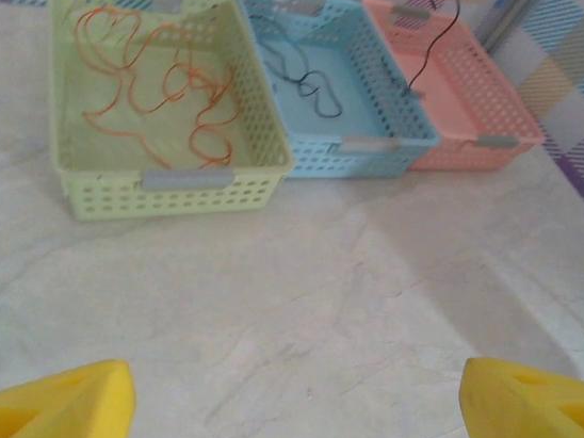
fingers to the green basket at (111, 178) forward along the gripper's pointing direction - 24.5 centimetres
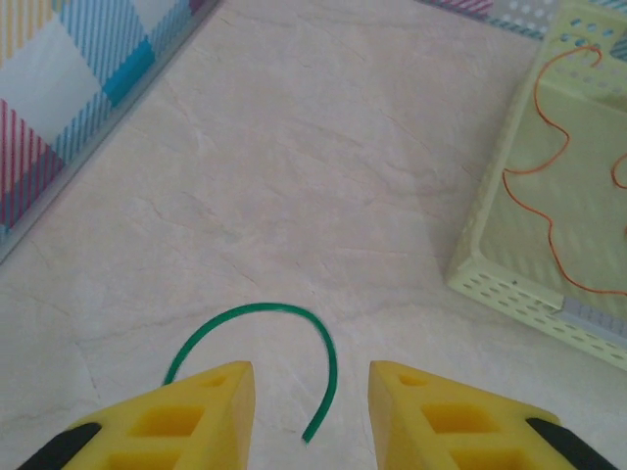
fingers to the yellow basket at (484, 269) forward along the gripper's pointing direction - 14.3 centimetres
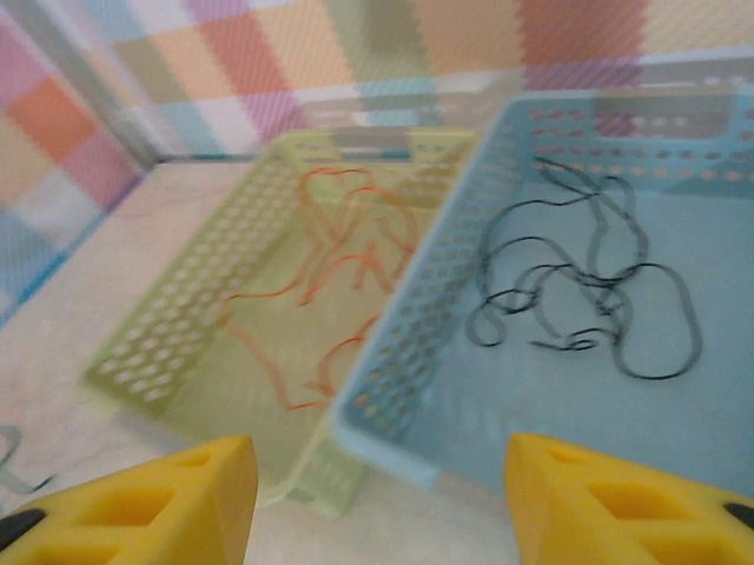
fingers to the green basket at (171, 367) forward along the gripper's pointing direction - 24.7 centimetres
